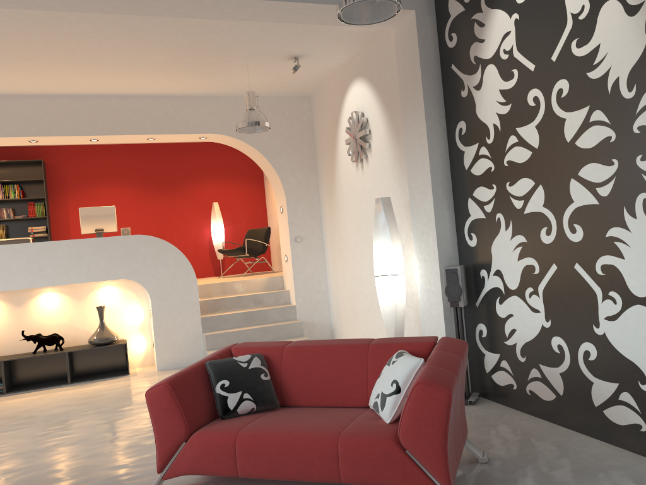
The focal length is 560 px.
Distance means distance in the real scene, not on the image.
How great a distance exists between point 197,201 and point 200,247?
0.86m

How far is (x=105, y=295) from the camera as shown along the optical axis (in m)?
7.32

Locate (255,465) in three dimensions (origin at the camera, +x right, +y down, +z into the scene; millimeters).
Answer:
(-362, 1197, 3011)

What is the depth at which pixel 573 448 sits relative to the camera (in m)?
3.43

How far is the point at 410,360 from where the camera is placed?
3.10 meters

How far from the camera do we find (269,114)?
771 centimetres

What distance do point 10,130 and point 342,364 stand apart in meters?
5.33

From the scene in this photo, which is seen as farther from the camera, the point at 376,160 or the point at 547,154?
the point at 376,160

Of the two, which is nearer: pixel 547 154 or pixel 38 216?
pixel 547 154

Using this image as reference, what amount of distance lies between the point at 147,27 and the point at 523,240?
375 cm

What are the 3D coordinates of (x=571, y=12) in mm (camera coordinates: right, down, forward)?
(1530, -1410, 3440)

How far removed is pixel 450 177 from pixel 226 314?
3825mm

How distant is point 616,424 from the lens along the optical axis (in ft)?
11.1

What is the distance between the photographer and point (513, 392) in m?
4.28

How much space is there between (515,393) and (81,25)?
187 inches

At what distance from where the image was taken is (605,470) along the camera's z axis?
3.09 m

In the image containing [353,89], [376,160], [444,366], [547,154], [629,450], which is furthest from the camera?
[353,89]

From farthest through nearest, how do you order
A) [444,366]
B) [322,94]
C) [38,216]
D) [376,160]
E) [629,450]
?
[38,216], [322,94], [376,160], [629,450], [444,366]

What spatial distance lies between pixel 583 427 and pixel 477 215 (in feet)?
5.64

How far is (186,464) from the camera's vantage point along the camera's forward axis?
3.17 metres

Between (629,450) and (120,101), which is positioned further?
(120,101)

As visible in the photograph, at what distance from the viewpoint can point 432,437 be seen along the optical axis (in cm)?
270

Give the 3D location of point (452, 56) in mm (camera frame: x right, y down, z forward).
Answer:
(1073, -1546, 4654)
